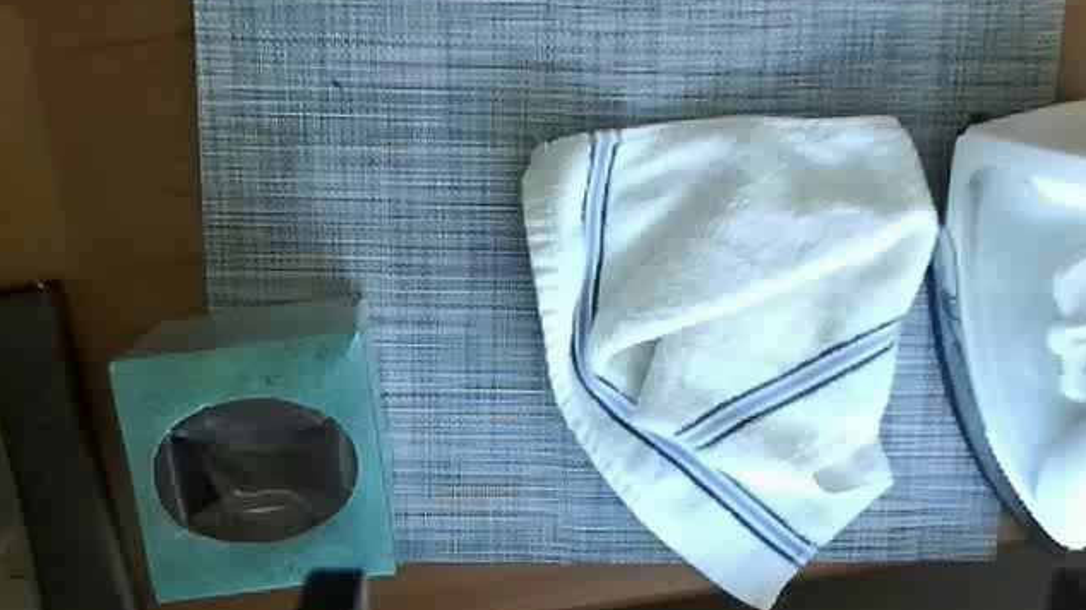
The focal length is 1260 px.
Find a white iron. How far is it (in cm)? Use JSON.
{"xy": [1068, 257], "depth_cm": 62.0}
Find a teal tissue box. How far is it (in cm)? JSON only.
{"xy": [245, 386], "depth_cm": 55.1}
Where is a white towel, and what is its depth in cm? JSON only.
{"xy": [732, 232], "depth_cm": 64.8}
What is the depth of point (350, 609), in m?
0.148
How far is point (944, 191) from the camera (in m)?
0.670
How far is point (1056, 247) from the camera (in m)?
0.619
